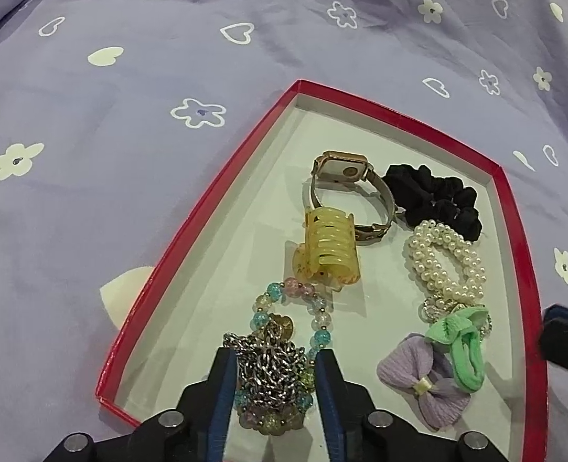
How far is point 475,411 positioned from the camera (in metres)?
0.135

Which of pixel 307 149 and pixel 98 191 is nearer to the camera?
pixel 98 191

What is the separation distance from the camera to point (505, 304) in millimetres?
188

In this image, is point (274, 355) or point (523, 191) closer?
point (274, 355)

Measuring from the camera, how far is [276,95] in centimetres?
27.2

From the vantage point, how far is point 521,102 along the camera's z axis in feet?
1.290

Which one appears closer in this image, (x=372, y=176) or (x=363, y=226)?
(x=363, y=226)

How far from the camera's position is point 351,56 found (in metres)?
0.328

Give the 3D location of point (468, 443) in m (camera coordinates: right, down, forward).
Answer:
(0.045, 0.049, 0.055)

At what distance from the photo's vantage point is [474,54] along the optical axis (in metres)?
0.379

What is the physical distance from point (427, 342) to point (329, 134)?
0.611 ft

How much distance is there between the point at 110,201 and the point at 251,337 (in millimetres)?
111

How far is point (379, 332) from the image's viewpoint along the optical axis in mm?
158

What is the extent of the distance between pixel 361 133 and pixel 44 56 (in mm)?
346

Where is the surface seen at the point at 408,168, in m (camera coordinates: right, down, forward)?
(0.094, -0.049, 0.232)

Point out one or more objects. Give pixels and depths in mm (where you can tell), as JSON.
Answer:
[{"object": "lilac flowered bedcover", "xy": [79, 192], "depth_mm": 164}, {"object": "pastel bead bracelet", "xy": [290, 294]}, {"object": "pearl bracelet", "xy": [446, 261]}, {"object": "red-rimmed tray", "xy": [204, 226], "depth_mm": 164}, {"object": "purple bow", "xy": [420, 381], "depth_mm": 132}, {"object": "watch", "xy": [341, 173], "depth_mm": 220}]

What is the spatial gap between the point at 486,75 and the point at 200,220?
0.484 meters

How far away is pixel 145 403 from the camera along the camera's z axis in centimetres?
11.2
